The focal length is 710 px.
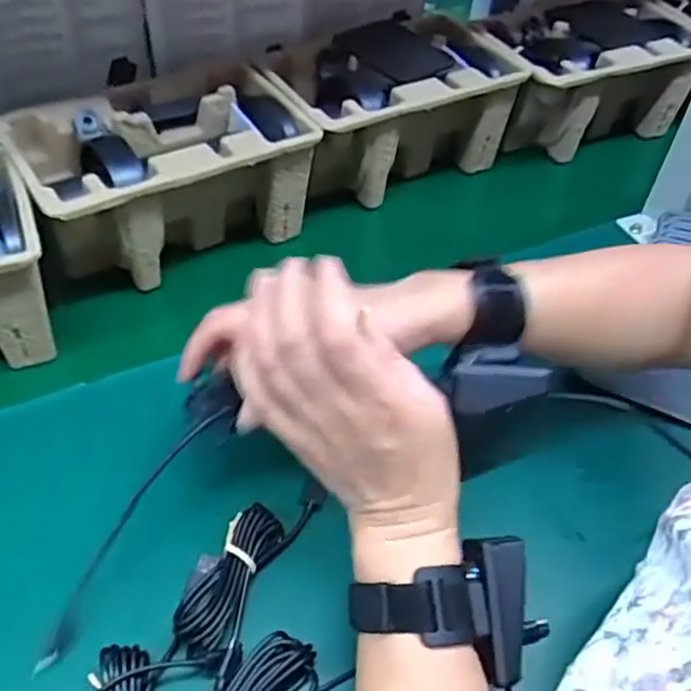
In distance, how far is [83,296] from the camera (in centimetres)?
56.4

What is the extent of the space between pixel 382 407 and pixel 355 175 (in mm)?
394

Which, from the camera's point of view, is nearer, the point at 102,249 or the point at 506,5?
the point at 102,249

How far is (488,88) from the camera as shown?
0.63 m

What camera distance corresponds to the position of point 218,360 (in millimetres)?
419

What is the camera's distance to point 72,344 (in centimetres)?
55.2

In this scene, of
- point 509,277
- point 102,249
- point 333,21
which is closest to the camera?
point 509,277

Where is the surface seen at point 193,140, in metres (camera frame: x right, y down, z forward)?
(-0.130, -0.175, 0.603)

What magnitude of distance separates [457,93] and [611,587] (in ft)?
1.37

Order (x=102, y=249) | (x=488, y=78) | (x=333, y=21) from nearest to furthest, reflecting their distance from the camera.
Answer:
(x=102, y=249) < (x=488, y=78) < (x=333, y=21)

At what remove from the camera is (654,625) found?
285 millimetres

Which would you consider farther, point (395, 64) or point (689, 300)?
point (395, 64)

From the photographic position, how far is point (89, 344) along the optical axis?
558 millimetres

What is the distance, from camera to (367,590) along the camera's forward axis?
33.5 centimetres

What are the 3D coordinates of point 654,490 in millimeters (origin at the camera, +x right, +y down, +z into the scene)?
(208, 97, 477)

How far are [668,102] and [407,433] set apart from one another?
2.017 ft

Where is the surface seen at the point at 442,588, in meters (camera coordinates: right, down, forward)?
(0.044, 0.111, 0.324)

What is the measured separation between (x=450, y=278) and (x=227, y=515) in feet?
0.66

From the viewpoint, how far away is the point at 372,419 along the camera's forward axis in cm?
32.2

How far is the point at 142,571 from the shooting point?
418mm

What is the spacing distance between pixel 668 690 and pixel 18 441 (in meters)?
0.39

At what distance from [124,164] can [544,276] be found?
32.1 cm

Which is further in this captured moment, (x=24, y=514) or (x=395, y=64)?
(x=395, y=64)
